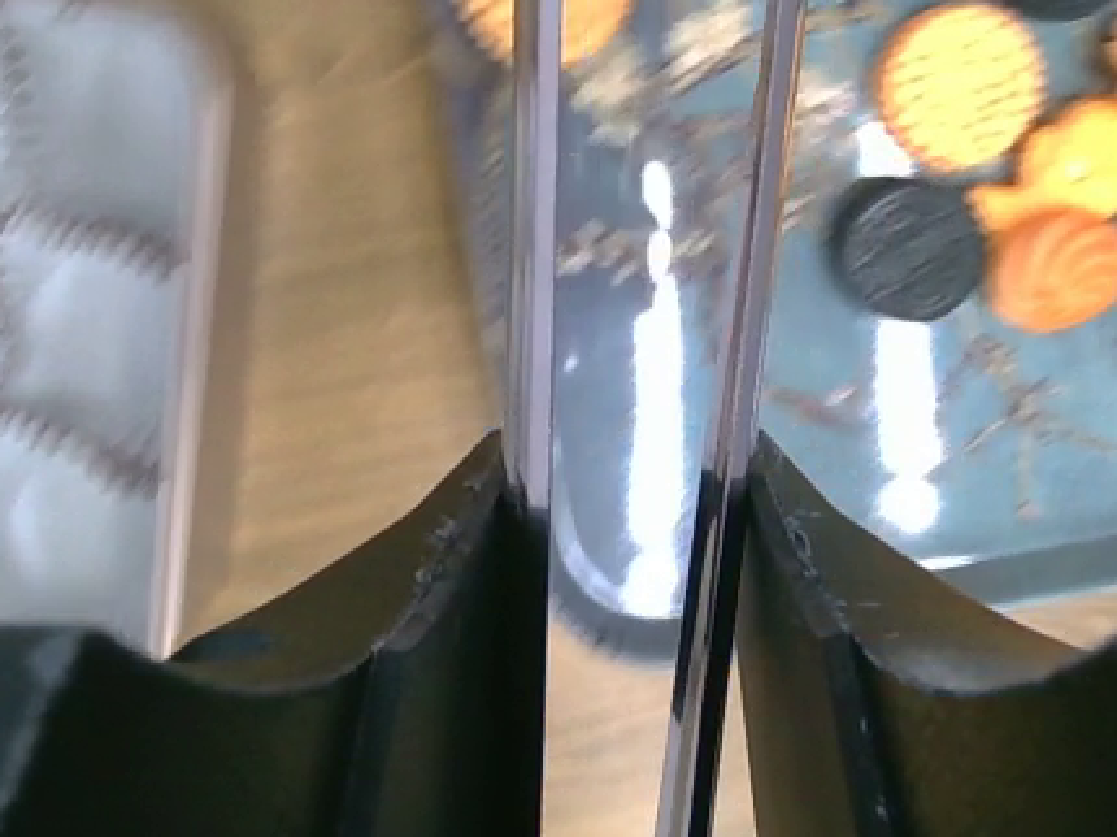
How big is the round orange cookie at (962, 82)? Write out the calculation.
Actual size ≈ 4.9 cm
Endpoints: (891, 130), (1029, 38)
Apparent size = √((1029 − 891)² + (130 − 38)²) = 166 px
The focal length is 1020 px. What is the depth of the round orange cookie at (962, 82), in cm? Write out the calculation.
Depth = focal length × actual size / apparent size = 1020 × 4.9 / 166 = 30.1 cm
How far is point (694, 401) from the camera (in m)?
0.321
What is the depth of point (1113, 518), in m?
0.345
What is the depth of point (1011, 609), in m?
0.330
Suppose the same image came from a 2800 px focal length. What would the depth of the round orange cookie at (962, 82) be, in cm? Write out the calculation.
Depth = focal length × actual size / apparent size = 2800 × 4.9 / 166 = 82.7 cm
